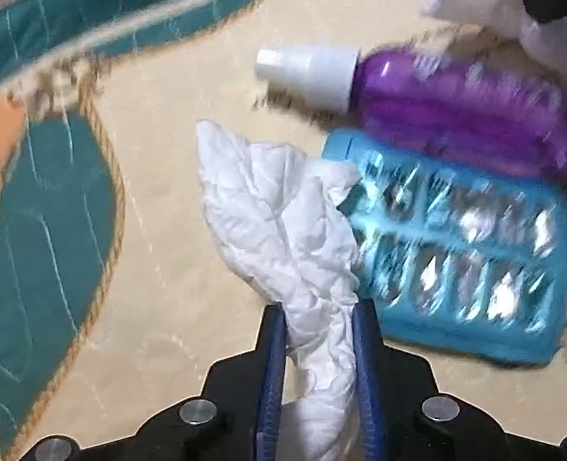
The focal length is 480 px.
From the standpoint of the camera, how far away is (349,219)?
155 mm

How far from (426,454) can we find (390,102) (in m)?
0.12

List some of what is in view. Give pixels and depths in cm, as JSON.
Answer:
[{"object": "crumpled white tissue", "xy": [279, 218], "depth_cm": 13.6}, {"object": "teal blister pack", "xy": [466, 256], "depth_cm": 15.1}, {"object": "purple spray bottle", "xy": [446, 105], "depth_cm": 15.1}]

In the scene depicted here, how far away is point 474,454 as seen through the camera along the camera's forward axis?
0.07 m

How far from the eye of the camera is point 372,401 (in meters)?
0.09

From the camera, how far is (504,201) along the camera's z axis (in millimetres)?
158

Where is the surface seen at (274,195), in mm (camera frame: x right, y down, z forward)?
(-2, -10, 138)

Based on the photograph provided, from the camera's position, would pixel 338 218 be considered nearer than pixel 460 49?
Yes

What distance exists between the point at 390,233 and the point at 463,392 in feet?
0.20

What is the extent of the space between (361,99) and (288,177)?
0.04m

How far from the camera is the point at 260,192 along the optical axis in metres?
0.14

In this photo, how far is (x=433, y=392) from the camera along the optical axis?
0.285 ft

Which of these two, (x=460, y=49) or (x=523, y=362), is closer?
(x=523, y=362)

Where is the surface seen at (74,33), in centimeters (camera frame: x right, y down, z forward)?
(-9.7, -8.8, 19.1)

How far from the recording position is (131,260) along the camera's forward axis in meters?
0.16

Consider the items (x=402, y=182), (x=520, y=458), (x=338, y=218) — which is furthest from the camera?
(x=402, y=182)

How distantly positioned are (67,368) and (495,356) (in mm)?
148

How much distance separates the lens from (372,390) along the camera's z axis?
3.43 inches
